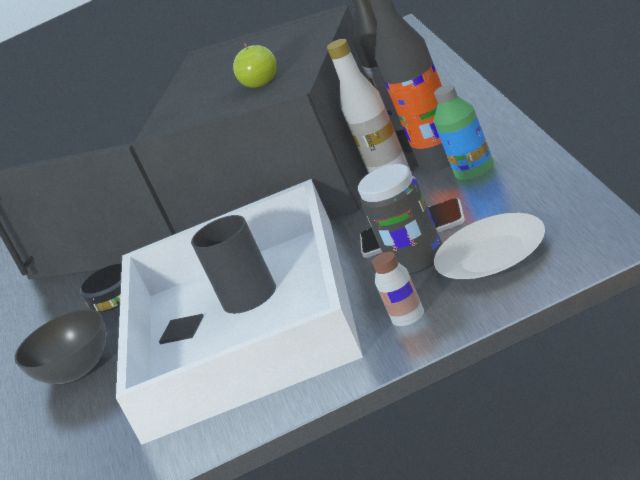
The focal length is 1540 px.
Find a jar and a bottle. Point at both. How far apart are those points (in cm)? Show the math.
Jar: at (400, 216), depth ≈ 199.3 cm
Bottle: at (397, 290), depth ≈ 191.2 cm
Difference across the image ≈ 9.3 cm
Depth difference = 199.3 - 191.2 = 8.1 cm
Total distance = sqrt(difference across the image^2 + depth difference^2) = sqrt(9.3^2 + 8.1^2) = 12.3 cm
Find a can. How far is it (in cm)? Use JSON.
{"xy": [103, 289], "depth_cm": 228.4}
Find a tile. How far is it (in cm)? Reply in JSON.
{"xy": [181, 329], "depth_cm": 214.0}
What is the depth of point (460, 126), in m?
2.174
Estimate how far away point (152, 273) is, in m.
2.264
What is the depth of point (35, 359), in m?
2.189
